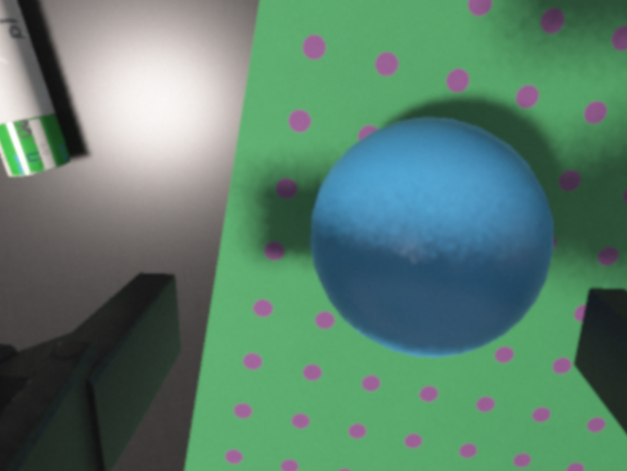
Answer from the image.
Measure the straight-line distance from the ball at (x=431, y=237) to point (x=16, y=326).
A: 6.7 inches B: 3.6 inches
-> A: 6.7 inches
Distance of point (x=509, y=161) from the lens?
A: 1.5 inches B: 4.6 inches C: 2.6 inches D: 0.8 inches
-> B: 4.6 inches
How long would a straight line from point (x=0, y=161) to point (x=169, y=167) be?
A: 0.8 inches B: 1.6 inches C: 1.2 inches D: 2.3 inches
-> D: 2.3 inches
Estimate the distance between the camera and the ball at (x=431, y=237).
A: 4.2 inches B: 6.7 inches C: 2.6 inches D: 10.7 inches
-> A: 4.2 inches
What's the camera depth reading for point (x=0, y=161)?
A: 37.8 inches B: 12.1 inches C: 21.4 inches D: 6.8 inches
-> D: 6.8 inches
